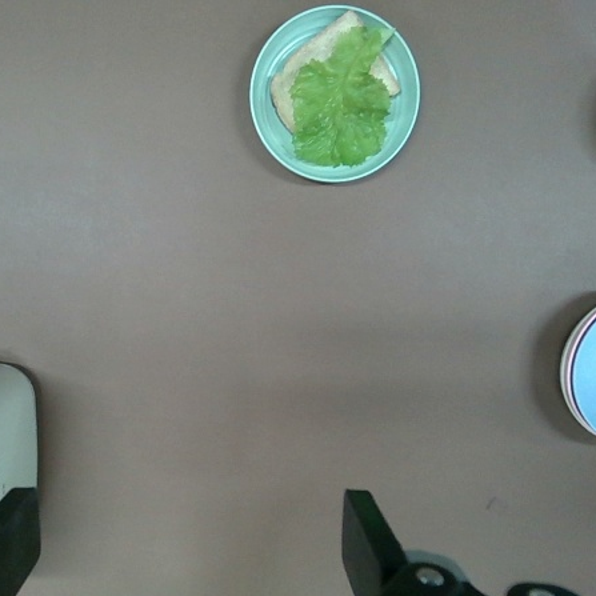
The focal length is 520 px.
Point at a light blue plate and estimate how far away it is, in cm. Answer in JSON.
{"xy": [308, 23], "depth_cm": 59.7}
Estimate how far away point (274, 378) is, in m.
0.661
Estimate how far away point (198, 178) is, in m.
0.631
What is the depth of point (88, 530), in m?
0.688
